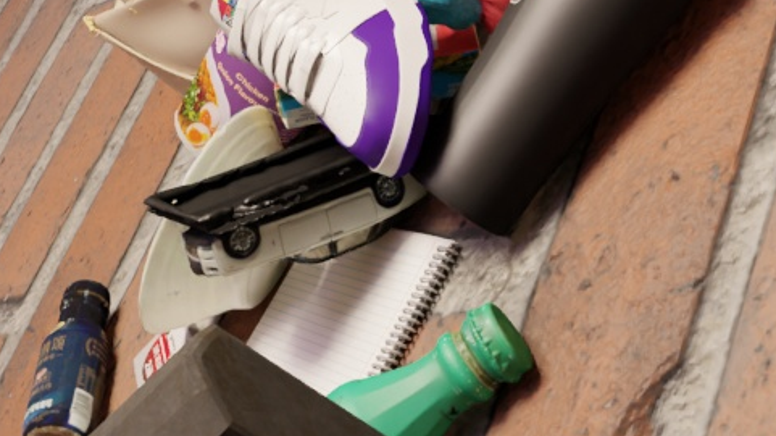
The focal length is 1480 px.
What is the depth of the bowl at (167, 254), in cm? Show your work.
Edges: (239, 113), (239, 311)
Actual size ≈ 13.9 cm
Apparent size = 311 − 113 = 198 px
Distance = focal length × actual size / apparent size = 1480 × 13.9 / 198 = 103.9 cm
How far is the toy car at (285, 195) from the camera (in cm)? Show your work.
Edges: (189, 267), (421, 183)
Actual size ≈ 16.1 cm
Apparent size = √((421 − 189)² + (267 − 183)²) = 247 px
Distance = focal length × actual size / apparent size = 1480 × 16.1 / 247 = 96.5 cm
